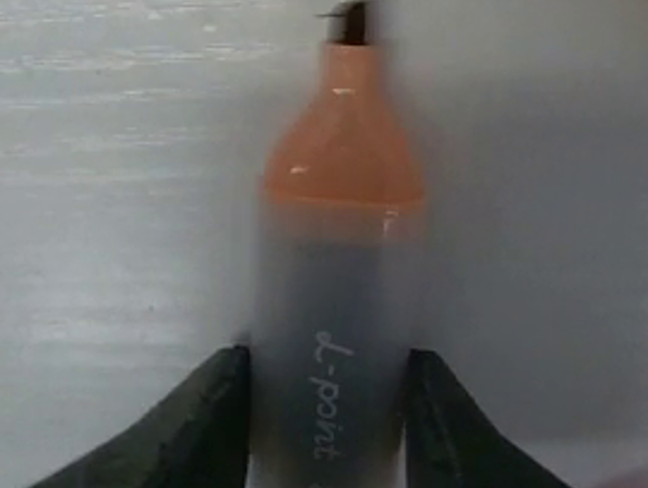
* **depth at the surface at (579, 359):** 14.6 centimetres
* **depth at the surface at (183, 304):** 14.7 centimetres
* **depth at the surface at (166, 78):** 13.5 centimetres
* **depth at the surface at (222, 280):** 14.5 centimetres
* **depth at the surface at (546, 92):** 13.2 centimetres
